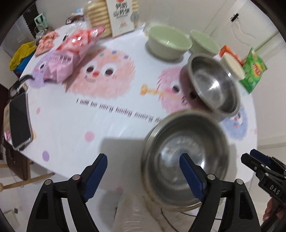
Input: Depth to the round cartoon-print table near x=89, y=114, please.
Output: It's roughly 19.9 cm from the lens.
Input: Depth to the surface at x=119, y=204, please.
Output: It's roughly 17.2 cm from the lens.
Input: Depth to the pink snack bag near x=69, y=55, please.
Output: It's roughly 15.4 cm from the lens.
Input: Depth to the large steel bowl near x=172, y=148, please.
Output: It's roughly 21.0 cm from the lens.
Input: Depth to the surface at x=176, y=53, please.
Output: It's roughly 21.6 cm from the lens.
